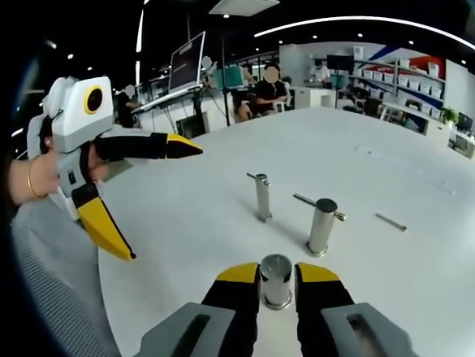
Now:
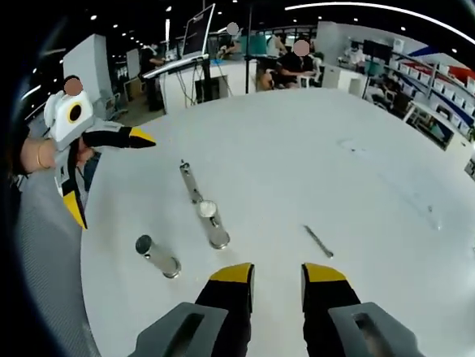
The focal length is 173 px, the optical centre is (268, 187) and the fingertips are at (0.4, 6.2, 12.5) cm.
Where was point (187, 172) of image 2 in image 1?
[265, 183]
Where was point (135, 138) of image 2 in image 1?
[174, 144]
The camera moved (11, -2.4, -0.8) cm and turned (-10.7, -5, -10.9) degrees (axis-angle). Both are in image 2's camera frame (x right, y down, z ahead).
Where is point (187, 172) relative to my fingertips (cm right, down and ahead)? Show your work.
Same point in image 1: (265, 183)
Lens distortion: small
With the camera's turn undone = (265, 183) rotated by (10.7, 5, 10.9) degrees = (284, 151)
Parallax in x = 284 - 187 = 97 px
Pixels from centre = 284 - 268 = 16 px
Depth = (focal length · move right - pixels from centre · move ahead) / parallax = (173 · 11 - 16 · (-0.8)) / 97 = (1903 - (-12.8)) / 97 = 1915.8 / 97 = 19.8 cm
Right of the camera ≈ -10.1 cm
Down from the camera ≈ -1.9 cm
From the fingertips = (right, down, depth) - fingertips = (-10.1, -1.9, 19.8) - (0.4, 6.2, 12.5) = (-10.5, -8.1, 7.3) cm
Is that point where the fingertips would close? no
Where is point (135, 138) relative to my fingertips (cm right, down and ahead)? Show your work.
Same point in image 1: (174, 144)
Lens distortion: too large to triangulate
Depth by eye ≈ 17.1 cm
Right of the camera ≈ -17.8 cm
Down from the camera ≈ -6.5 cm
From the fingertips = (right, down, depth) - fingertips = (-17.8, -6.5, 17.1) - (0.4, 6.2, 12.5) = (-18.2, -12.7, 4.6) cm
Is that point where the fingertips would close? no
